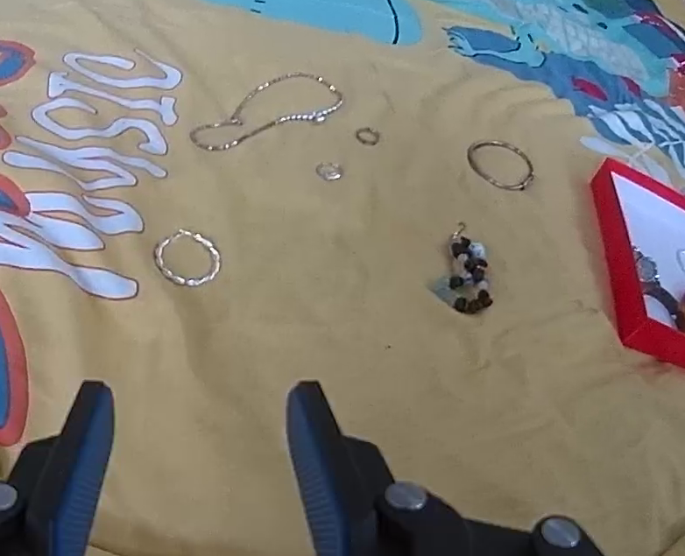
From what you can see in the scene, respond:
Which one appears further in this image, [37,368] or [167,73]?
[167,73]

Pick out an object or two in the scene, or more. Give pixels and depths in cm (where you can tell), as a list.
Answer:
- yellow dinosaur bedcover (120, 365): 25.7 cm
- twisted hoop (187, 258)

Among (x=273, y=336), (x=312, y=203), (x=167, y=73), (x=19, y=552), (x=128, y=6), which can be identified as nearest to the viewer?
(x=19, y=552)

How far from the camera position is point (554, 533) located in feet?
0.250

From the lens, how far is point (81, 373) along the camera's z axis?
0.247 meters

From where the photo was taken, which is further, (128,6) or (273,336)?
(128,6)

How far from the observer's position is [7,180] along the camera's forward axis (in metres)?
0.302

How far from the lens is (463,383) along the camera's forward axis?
32.4 centimetres

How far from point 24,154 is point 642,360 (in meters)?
0.503

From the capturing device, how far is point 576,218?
0.482 m

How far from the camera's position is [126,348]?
0.264m

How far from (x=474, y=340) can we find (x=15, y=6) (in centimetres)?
56.6

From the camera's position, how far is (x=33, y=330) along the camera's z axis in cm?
25.0

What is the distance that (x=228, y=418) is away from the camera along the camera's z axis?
0.262 metres

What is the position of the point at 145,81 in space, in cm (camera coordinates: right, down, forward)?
(-16.6, -17.3, 42.4)

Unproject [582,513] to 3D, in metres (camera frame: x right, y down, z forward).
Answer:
(0.159, 0.143, 0.292)

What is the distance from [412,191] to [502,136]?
0.557ft

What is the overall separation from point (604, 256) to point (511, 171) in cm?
12.2
